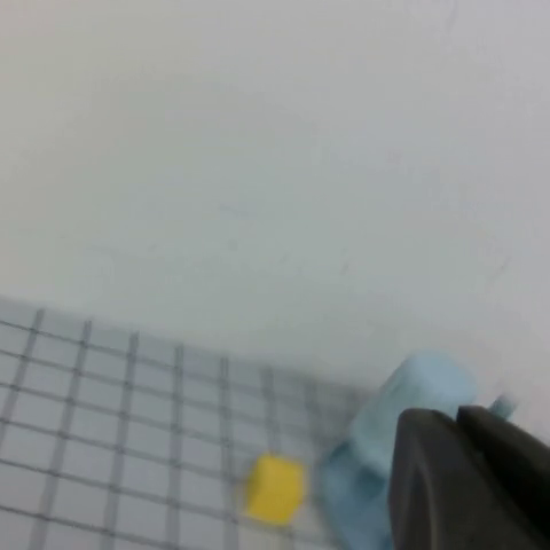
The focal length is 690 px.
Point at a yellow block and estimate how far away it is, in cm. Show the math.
Location: (276, 480)
Edge pixels: (267, 522), (283, 457)
Size in pixels = sqrt((283 - 267)**2 + (522 - 457)**2) = 67 px
True size ~ 5.3 cm
Distance from the camera = focal length * true size / size in pixels = 690 * 5.3 / 67 = 54.6 cm
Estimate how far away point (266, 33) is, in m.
0.56
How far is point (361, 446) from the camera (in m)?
0.60
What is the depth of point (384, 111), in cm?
59.5
